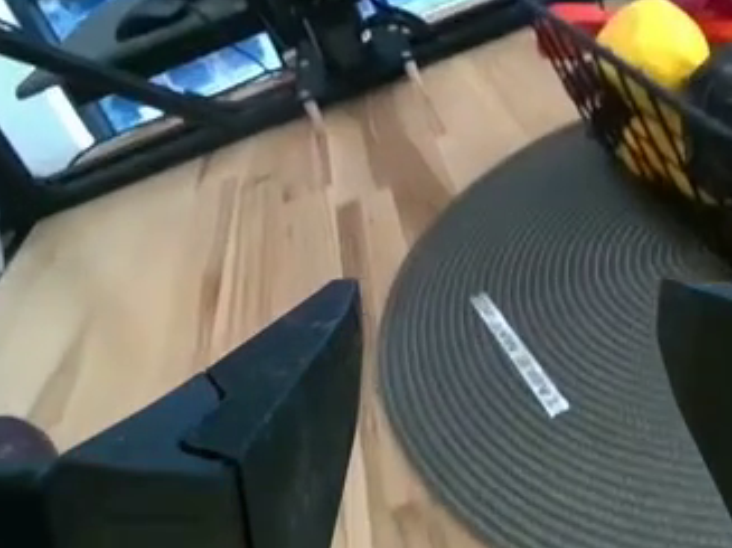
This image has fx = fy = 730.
my fingertips and the small white label at column 547, row 392, less than 10 centimetres apart?
Options: No | Yes
Answer: No
